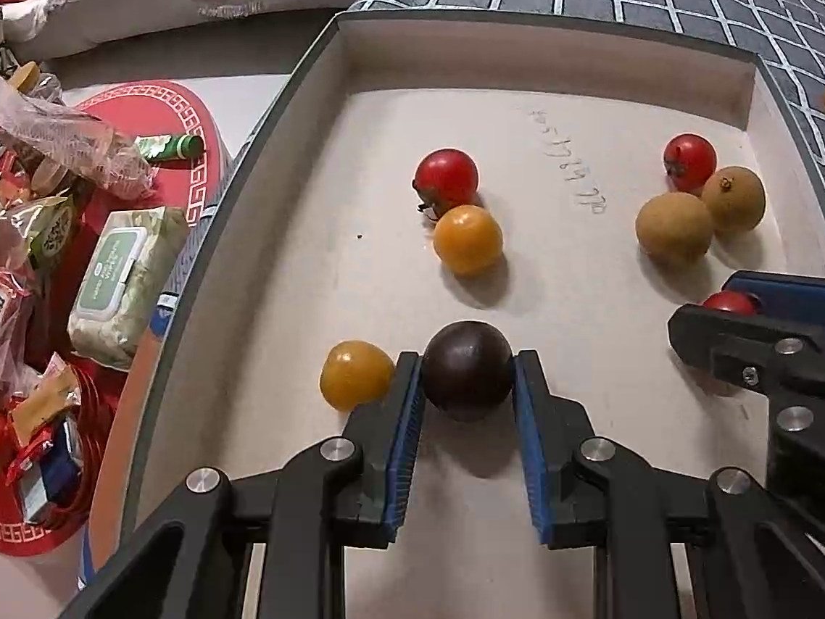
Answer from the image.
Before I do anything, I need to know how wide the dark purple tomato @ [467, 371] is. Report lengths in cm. 2.3 cm
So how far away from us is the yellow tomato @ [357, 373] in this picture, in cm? 11.2 cm
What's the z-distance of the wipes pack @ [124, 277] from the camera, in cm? 30.6 cm
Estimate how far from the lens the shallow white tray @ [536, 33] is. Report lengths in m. 0.184 m
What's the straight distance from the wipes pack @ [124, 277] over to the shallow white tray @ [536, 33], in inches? 14.7 in
